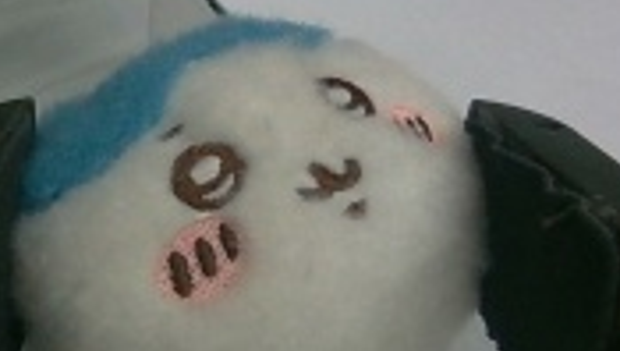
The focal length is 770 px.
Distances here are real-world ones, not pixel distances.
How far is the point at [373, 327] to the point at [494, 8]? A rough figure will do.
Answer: Around 20 cm, point to point.
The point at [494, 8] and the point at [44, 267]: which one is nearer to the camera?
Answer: Should be the point at [44, 267].
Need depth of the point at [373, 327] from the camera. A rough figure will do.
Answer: 8 cm or so.
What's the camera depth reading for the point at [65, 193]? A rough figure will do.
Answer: 8 cm from the camera.
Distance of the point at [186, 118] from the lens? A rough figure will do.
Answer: I'd say 8 cm.
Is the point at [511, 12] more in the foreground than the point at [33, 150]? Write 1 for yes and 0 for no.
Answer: 0
